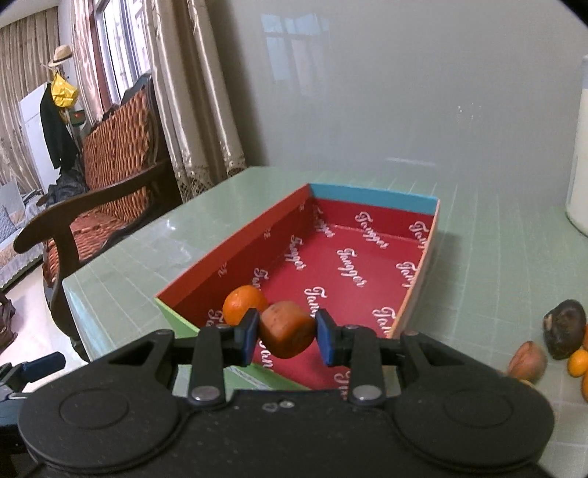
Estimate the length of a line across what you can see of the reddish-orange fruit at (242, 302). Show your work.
Actual size ≈ 3.7 cm
Edges: (222, 313), (262, 293)
Apparent size = sqrt((262 - 222)^2 + (313 - 293)^2) = 45 px
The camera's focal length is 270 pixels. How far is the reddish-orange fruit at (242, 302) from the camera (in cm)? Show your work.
Depth = focal length * actual size / apparent size = 270 * 3.7 / 45 = 22.2 cm
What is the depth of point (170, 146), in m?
0.678
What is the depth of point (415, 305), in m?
0.220
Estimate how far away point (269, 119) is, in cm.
65.2
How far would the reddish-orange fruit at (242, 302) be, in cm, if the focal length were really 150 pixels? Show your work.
Depth = focal length * actual size / apparent size = 150 * 3.7 / 45 = 12.3 cm
